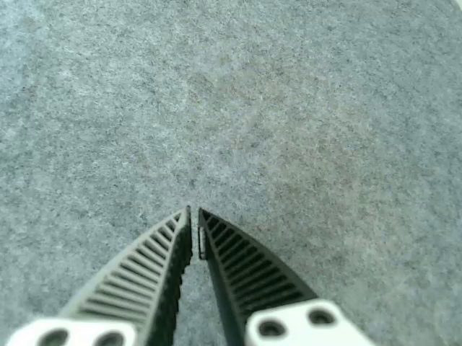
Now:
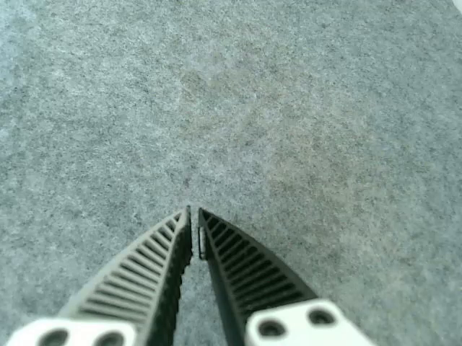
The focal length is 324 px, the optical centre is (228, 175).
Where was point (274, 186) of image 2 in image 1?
[279, 188]
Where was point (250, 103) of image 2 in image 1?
[256, 105]
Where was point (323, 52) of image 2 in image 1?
[329, 54]
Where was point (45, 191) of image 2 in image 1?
[52, 190]
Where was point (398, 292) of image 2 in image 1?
[402, 295]
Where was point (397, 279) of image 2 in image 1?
[401, 282]
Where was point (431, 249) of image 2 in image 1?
[435, 253]
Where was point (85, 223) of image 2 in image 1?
[91, 222]
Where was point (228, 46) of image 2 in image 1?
[234, 48]
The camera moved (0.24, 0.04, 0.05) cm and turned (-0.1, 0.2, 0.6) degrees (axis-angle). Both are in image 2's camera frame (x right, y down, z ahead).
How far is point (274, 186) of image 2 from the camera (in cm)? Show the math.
Match in image 1: (279, 188)
Lens distortion: small
Corrected for the turn = (279, 188) rotated by (0.1, -0.2, -0.6) degrees = (278, 187)
Disparity in x = 278 - 274 = 4 px, too small to triangulate
Depth by eye ~ 18.7 cm
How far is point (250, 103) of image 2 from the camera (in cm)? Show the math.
Match in image 1: (256, 105)
Lens distortion: small
Corrected for the turn = (256, 105) rotated by (0.1, -0.2, -0.6) degrees = (254, 104)
Disparity in x = 254 - 250 = 4 px, too small to triangulate
Depth by eye ~ 20.1 cm
